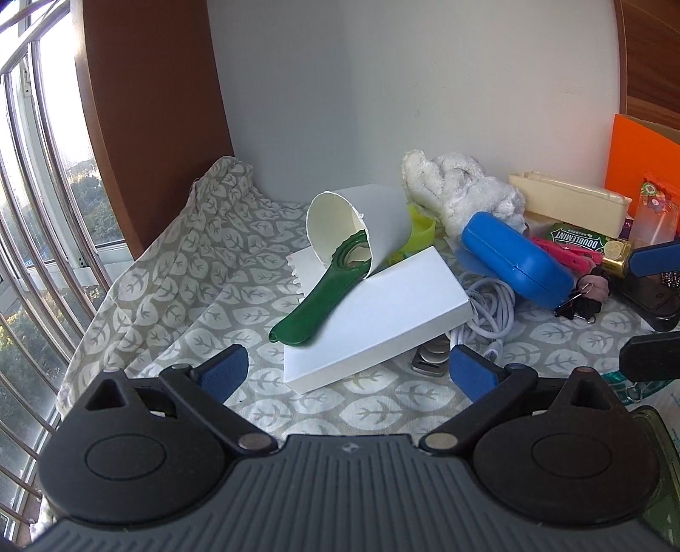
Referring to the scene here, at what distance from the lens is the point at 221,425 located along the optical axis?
0.235 feet

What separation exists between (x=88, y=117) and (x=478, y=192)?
0.868ft

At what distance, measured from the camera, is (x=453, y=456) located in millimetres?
61

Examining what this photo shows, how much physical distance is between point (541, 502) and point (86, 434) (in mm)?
101

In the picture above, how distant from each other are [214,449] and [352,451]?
0.100 ft

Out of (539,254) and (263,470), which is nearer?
(263,470)

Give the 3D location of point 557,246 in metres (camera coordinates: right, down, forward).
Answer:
(0.146, -0.026, 0.181)

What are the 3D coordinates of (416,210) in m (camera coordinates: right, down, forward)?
(0.052, -0.052, 0.217)

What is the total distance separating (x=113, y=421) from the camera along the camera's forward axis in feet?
0.203

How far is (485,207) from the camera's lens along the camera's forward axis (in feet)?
0.601

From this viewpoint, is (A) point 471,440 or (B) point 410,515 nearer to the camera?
(B) point 410,515

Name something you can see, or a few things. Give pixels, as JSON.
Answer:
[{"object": "leaf-print cloth", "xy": [179, 271]}]

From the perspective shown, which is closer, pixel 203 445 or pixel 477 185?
pixel 203 445

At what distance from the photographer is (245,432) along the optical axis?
0.070m

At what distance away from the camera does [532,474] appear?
4.9 cm

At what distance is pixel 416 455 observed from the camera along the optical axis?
0.202 feet

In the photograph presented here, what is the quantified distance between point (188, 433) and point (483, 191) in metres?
0.197

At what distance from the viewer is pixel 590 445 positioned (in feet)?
0.168
